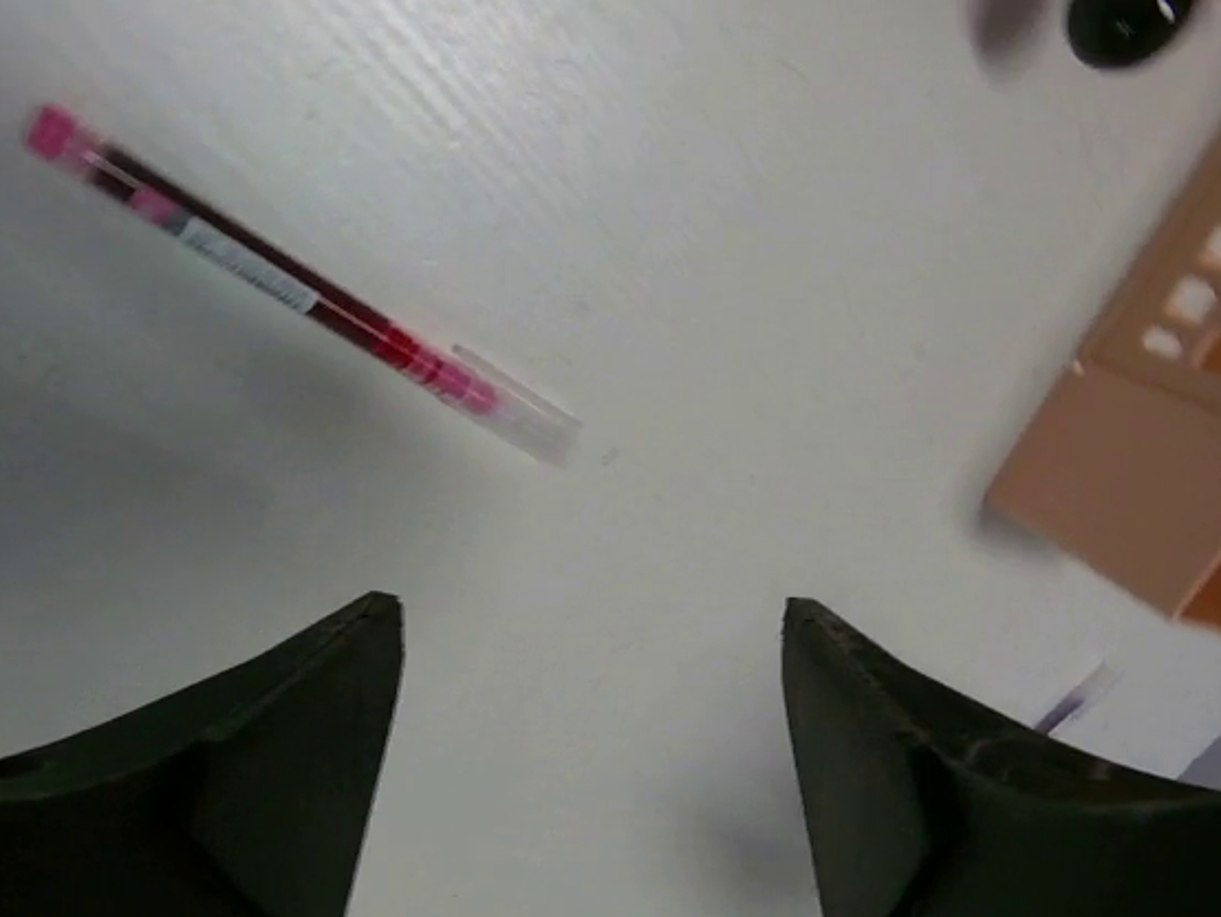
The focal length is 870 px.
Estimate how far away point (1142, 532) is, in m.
0.312
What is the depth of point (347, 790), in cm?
12.0
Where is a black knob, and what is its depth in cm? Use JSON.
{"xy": [1122, 23], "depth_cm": 21.8}
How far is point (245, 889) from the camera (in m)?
0.088
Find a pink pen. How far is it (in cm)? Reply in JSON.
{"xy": [461, 378], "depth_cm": 22.7}
